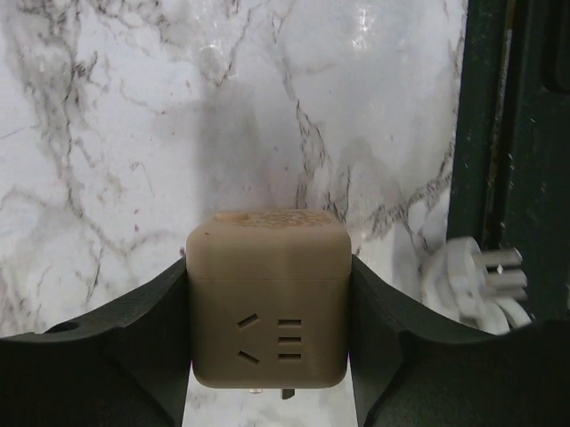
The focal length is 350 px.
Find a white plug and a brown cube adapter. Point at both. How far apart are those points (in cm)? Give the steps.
White plug: at (474, 295), depth ≈ 14.6 cm
Brown cube adapter: at (270, 270), depth ≈ 10.9 cm
Gap in the image plane ≈ 8.5 cm
Depth gap = 14.6 - 10.9 = 3.7 cm
Total distance = sqrt(gap in the image plane^2 + depth gap^2) = sqrt(8.5^2 + 3.7^2) = 9.3 cm
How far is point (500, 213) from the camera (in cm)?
19.1
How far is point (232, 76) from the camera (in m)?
0.170
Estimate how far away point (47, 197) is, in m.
0.178
